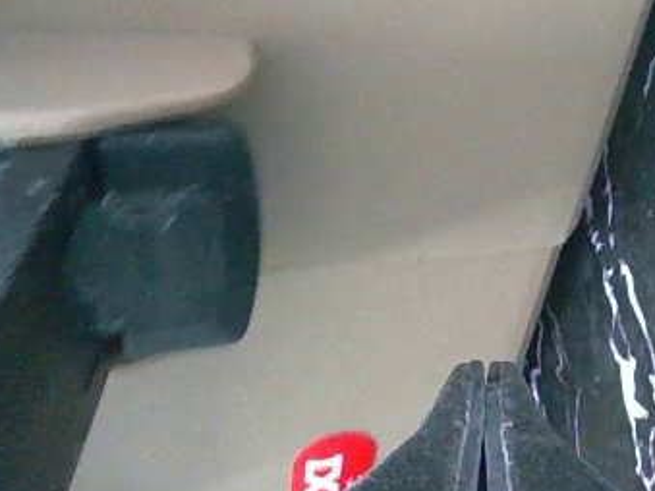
[request] hey which is further back, the black latch at (120, 252) or the surface at (427, 105)
Answer in a sentence.
[reply] Comparing how far the black latch at (120, 252) and the surface at (427, 105) are from the camera, the farther is the surface at (427, 105).
[request] Is the surface at (140, 252) less than 30 cm from the camera? (Y/N)
[reply] Y.
[request] Which one is more distant from the lens: the surface at (648, 248) or the surface at (114, 31)? Answer in a sentence.
[reply] For the surface at (648, 248) versus the surface at (114, 31), the deeper object is the surface at (648, 248).
[request] Which is more close to camera, the surface at (397, 333) or the surface at (256, 47)? Answer in a sentence.
[reply] Of the surface at (397, 333) and the surface at (256, 47), nearest the camera position is the surface at (256, 47).
